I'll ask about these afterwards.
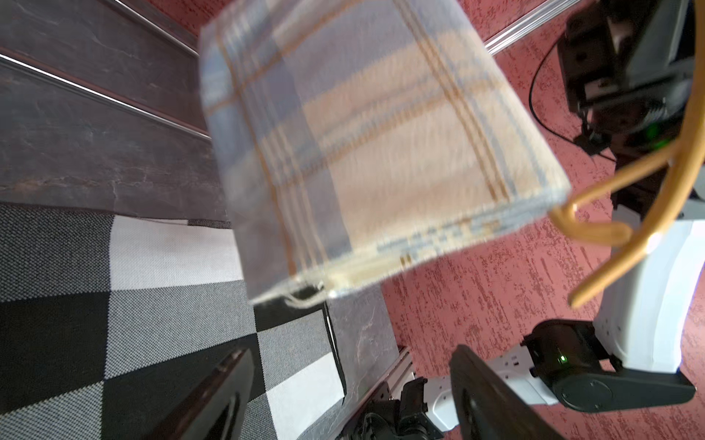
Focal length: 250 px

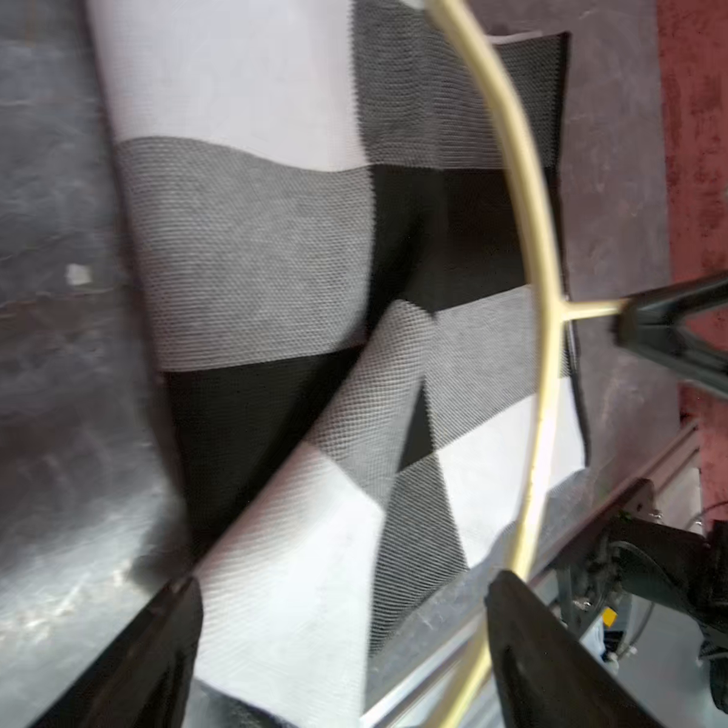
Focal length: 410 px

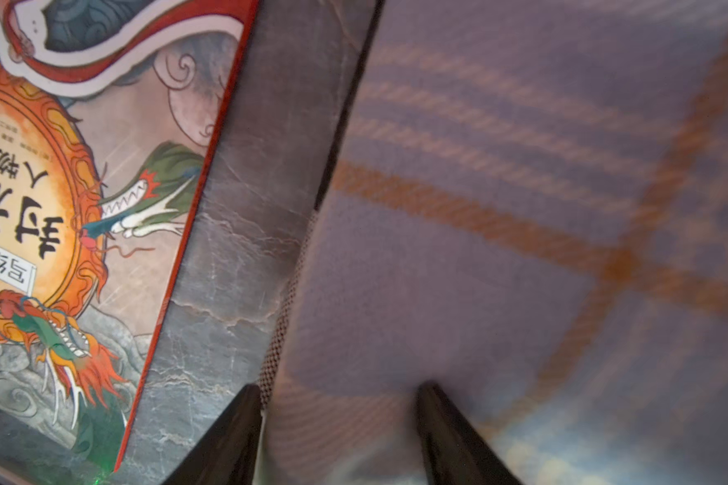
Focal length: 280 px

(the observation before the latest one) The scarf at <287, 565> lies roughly 5 centimetres from the fingertips.
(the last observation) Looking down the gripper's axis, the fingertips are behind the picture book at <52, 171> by 5 centimetres.
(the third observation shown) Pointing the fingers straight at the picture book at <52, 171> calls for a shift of 11 centimetres to the left and 6 centimetres up.
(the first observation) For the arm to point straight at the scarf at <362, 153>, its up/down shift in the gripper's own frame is 5 centimetres up.
